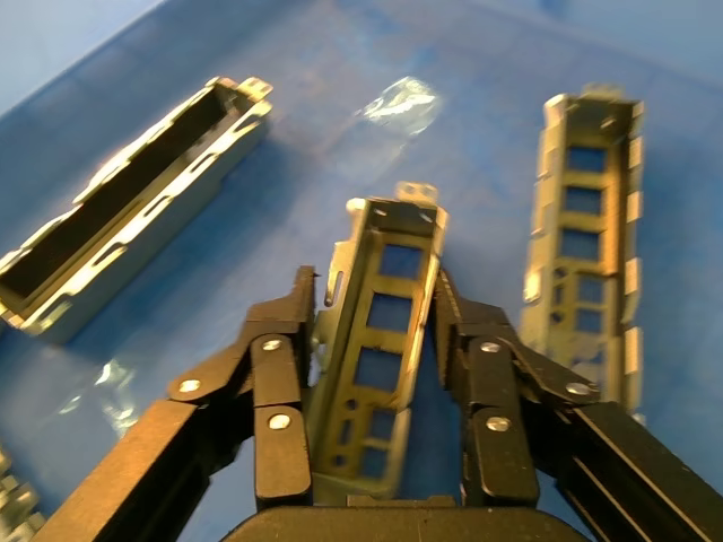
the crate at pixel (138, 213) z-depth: 20 centimeters.
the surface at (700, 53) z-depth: 24 centimeters.
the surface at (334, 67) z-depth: 26 centimeters.
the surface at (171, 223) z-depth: 21 centimeters.
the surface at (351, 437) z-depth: 14 centimeters.
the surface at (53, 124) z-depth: 25 centimeters.
